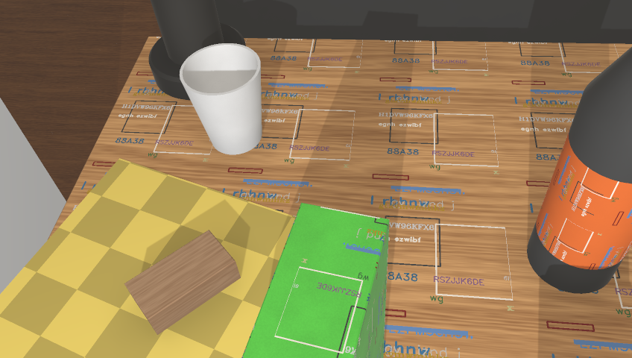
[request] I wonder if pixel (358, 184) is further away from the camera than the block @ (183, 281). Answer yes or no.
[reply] Yes
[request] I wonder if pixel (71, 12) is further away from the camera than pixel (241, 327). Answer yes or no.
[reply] Yes
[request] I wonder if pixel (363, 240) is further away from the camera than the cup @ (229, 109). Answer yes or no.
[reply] No
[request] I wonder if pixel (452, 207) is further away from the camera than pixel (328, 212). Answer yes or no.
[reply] Yes
